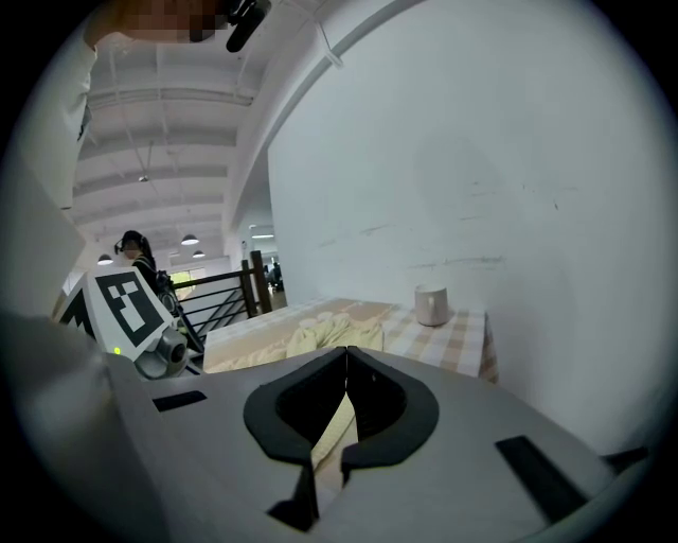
Query: Depth to the point at column 369, row 266, please. (Unit: metres)
Result: 0.632 metres
Query: What's the distance from my viewpoint to the point at column 317, row 250? (Unit: metres)
Result: 0.878 metres
Query: depth of the point at column 280, row 221
(Unit: metres)
Result: 1.195 metres
Query: how far away is the point at column 333, row 310 from the point at column 317, row 250
(Unit: metres)
Result: 0.382 metres
